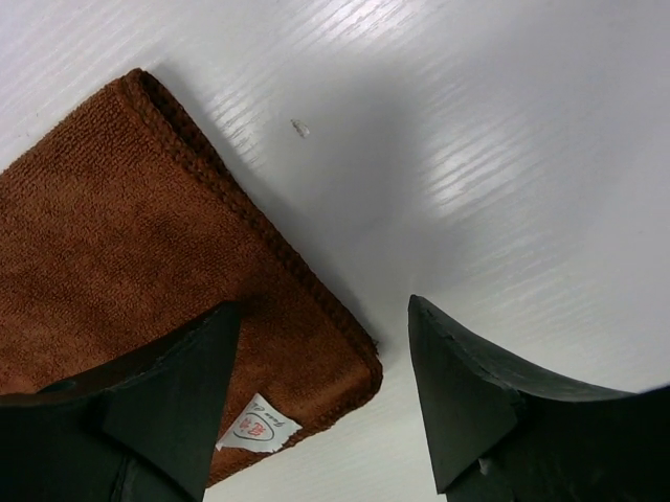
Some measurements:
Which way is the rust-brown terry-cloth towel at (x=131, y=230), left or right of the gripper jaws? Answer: Looks like left.
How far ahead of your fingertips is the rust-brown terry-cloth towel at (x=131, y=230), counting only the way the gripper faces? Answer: It's 1.8 cm.
